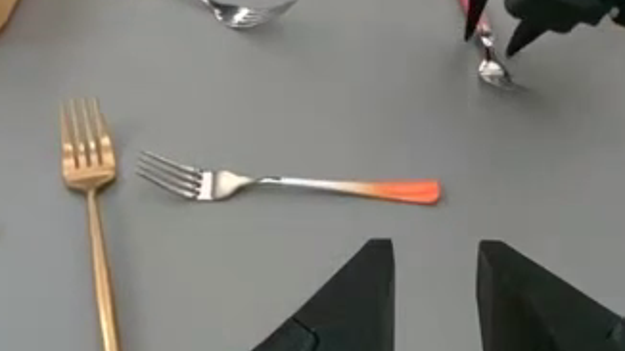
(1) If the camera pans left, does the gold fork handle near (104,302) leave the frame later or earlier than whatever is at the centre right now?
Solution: later
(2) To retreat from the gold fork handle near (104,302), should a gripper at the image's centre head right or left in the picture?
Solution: right
